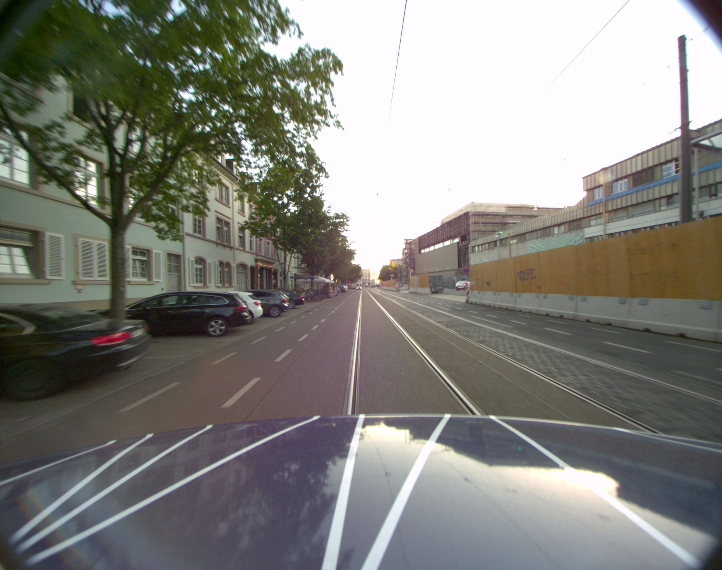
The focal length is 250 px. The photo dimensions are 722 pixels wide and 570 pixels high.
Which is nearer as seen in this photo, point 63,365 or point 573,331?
point 63,365

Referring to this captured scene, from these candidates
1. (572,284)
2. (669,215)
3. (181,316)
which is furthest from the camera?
(669,215)

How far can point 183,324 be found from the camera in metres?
7.94

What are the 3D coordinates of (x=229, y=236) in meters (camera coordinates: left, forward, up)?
(10.78, 20.56, 4.12)

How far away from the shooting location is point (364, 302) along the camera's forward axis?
2258 centimetres

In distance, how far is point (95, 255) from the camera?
33.3ft

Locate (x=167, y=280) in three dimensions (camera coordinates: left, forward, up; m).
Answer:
(10.79, 14.04, 0.38)

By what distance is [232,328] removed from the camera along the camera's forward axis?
8469 millimetres

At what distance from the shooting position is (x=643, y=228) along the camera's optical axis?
29803mm

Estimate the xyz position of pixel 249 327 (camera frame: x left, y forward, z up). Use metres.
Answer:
(4.23, 9.48, -1.47)

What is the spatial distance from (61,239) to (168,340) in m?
5.68

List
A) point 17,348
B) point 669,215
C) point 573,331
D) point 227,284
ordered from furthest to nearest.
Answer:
point 669,215 → point 227,284 → point 573,331 → point 17,348

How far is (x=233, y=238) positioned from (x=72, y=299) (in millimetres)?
12605

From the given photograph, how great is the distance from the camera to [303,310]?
1813 centimetres

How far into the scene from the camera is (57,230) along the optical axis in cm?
891

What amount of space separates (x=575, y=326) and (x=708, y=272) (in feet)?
13.1

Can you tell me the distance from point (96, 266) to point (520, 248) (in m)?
55.7

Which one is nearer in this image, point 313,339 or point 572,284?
point 313,339

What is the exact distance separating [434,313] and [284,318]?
829cm

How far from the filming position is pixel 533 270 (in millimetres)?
12502

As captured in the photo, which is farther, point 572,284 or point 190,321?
point 572,284

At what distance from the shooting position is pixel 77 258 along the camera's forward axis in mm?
9511

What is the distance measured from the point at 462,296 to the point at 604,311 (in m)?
19.0
